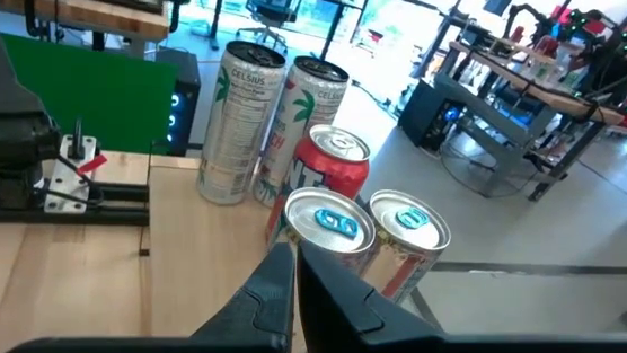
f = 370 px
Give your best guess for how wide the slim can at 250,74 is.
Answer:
About 5 centimetres across.
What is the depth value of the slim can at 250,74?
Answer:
Around 30 centimetres.
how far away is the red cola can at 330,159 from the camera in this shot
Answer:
Roughly 29 centimetres.
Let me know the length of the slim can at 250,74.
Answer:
Around 16 centimetres long.
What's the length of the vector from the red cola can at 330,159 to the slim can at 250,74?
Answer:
It's about 10 centimetres.
